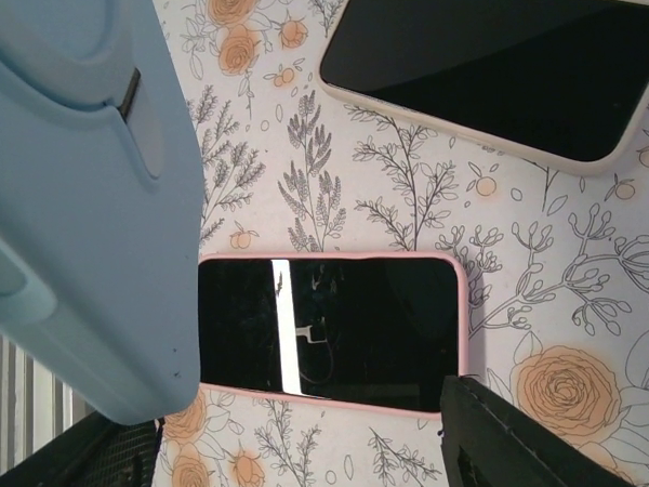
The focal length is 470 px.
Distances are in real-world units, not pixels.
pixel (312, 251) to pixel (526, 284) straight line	105mm.
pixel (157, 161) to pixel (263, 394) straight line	178mm.
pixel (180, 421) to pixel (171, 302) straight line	218mm.
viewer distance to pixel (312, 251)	253mm.
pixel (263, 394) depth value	237mm.
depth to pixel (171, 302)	81mm.
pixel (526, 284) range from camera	213mm.
